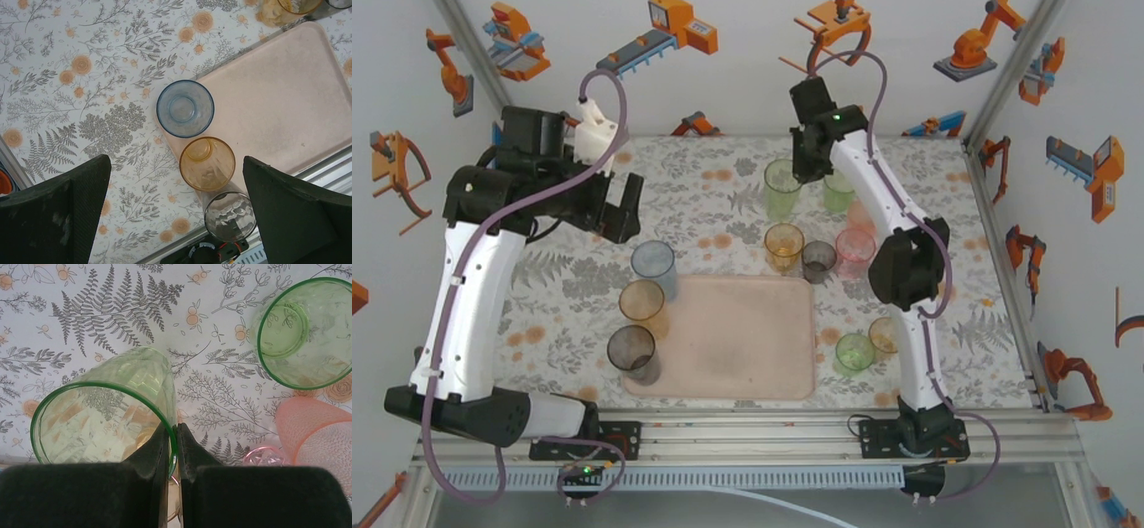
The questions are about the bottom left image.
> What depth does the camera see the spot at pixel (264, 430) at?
The spot at pixel (264, 430) sits about 11.8 inches away.
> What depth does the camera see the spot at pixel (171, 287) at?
The spot at pixel (171, 287) sits about 10.1 inches away.
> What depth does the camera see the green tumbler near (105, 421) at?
The green tumbler near (105, 421) sits about 6.9 inches away.
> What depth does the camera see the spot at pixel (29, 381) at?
The spot at pixel (29, 381) sits about 12.2 inches away.
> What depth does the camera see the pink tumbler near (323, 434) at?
The pink tumbler near (323, 434) sits about 7.5 inches away.
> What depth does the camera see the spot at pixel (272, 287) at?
The spot at pixel (272, 287) sits about 9.7 inches away.
